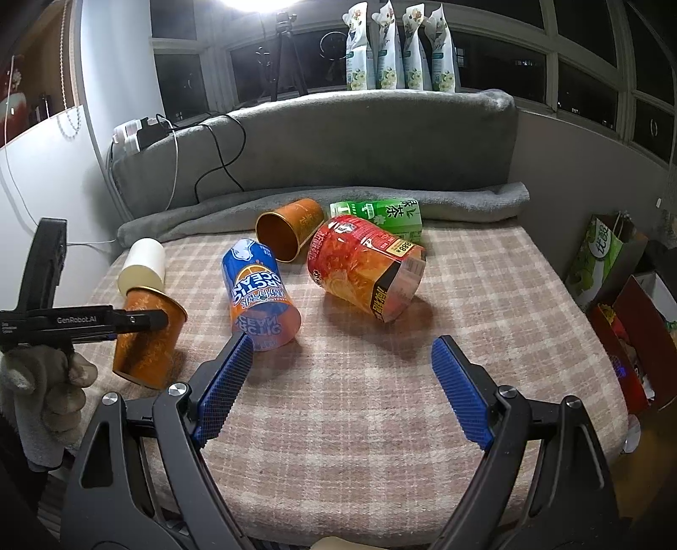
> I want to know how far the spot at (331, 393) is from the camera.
Its depth is about 201 millimeters.
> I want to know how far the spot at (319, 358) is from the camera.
Its depth is about 230 millimeters.
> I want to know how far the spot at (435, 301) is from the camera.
Its depth is about 266 millimeters.
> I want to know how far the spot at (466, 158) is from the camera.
Its depth is about 369 millimeters.
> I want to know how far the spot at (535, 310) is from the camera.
Its depth is about 229 millimeters.
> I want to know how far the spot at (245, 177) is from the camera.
Its depth is about 419 millimeters.
